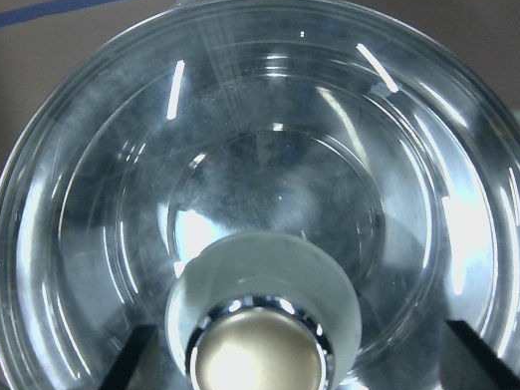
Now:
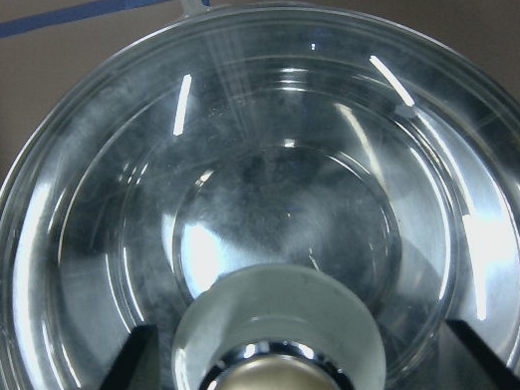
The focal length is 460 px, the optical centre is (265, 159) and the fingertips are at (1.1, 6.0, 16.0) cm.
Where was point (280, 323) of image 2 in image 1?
[264, 283]
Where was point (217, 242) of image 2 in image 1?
[211, 223]
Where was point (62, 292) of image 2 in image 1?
[62, 261]
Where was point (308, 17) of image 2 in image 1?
[292, 4]
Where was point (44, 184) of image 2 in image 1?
[45, 161]
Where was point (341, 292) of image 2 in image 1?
[320, 256]
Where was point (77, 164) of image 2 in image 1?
[77, 141]
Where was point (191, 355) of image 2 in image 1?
[182, 315]
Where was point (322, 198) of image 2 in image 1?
[309, 180]
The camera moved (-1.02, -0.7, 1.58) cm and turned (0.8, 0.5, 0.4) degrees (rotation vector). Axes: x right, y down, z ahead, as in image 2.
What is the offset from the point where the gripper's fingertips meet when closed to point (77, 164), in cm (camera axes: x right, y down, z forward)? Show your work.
Same point in image 1: (77, 141)
Lens distortion: small
Without the rotation = (77, 141) rotated by (-0.8, -0.5, -0.4) degrees = (72, 149)
Disparity in y = 149 − 164 = -15 px
Pixels from centre = 149 − 159 = -10 px
Depth = (focal length × move down − pixels from centre × move ahead) / disparity = (460 × (-0.7) − (-10) × 1.58) / (-15) = (-322 − (-15.8)) / (-15) = -306.2 / (-15) = 20.4 cm
Right of the camera = (x − centre x) × depth / focal length = (77 − 265) × 20.4 / 460 = -8.3 cm
Down from the camera = (y − centre y) × depth / focal length = (164 − 159) × 20.4 / 460 = 0.2 cm
From the fingertips = (right, down, depth) − fingertips = (-8.3, 0.2, 20.4) − (1.1, 6.0, 16.0) = (-9.4, -5.8, 4.4) cm
Between the fingers? no
